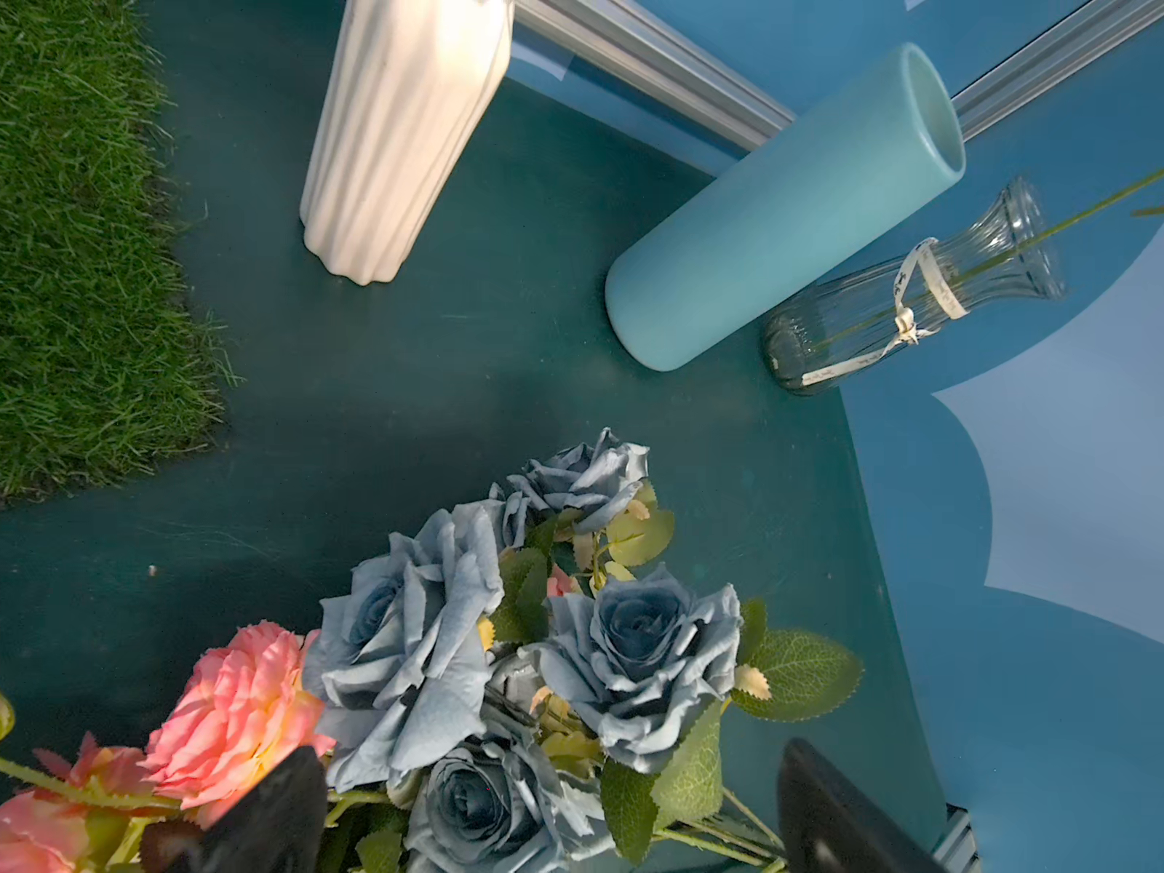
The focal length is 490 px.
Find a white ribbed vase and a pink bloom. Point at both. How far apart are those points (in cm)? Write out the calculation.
White ribbed vase: pixel (421, 52), depth ~ 15.8 cm
Pink bloom: pixel (246, 714), depth ~ 16.7 cm
Gap in the image plane ~ 21.4 cm
Depth gap = 16.7 - 15.8 = 0.9 cm
Straight-line distance = sqrt(gap in the image plane**2 + depth gap**2) = sqrt(21.4**2 + 0.9**2) = 21.4 cm
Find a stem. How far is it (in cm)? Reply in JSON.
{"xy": [91, 798], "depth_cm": 15.9}
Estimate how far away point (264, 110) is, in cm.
26.4
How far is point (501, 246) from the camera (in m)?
0.338
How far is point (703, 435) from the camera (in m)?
0.425
